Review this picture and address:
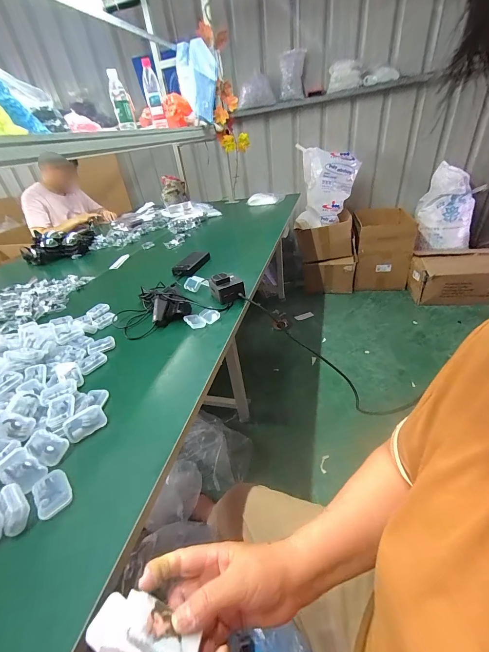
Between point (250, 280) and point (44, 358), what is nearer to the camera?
point (44, 358)

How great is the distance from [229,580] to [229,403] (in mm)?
1008

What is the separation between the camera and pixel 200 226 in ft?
4.56

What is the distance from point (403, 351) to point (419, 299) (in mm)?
567

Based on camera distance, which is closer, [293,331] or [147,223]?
[147,223]

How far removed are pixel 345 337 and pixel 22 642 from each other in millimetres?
1617

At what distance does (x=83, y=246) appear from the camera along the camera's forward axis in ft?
3.93

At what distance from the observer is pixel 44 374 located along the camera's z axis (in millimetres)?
528

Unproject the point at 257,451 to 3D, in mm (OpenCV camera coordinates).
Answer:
(52, 513, 1126)

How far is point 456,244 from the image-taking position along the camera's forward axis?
1.84 m

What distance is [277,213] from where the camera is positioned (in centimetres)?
159.7

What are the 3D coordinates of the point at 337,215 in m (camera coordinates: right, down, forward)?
(0.654, -0.772, 1.935)

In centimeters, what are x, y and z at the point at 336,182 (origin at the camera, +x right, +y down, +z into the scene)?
(61.0, -94.7, 182.3)

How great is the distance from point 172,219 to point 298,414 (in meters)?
1.16

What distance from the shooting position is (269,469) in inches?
42.79

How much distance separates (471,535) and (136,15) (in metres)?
2.23

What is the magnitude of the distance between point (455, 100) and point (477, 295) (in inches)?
47.47

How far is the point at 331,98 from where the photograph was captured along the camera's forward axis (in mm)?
1723

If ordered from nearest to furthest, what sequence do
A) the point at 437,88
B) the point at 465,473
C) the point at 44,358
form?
1. the point at 465,473
2. the point at 44,358
3. the point at 437,88

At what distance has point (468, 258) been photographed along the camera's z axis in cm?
168.8

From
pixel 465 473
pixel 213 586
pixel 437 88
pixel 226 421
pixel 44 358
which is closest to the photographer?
pixel 465 473

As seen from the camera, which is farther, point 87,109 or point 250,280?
point 87,109

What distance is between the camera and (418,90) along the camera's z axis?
1.67 m
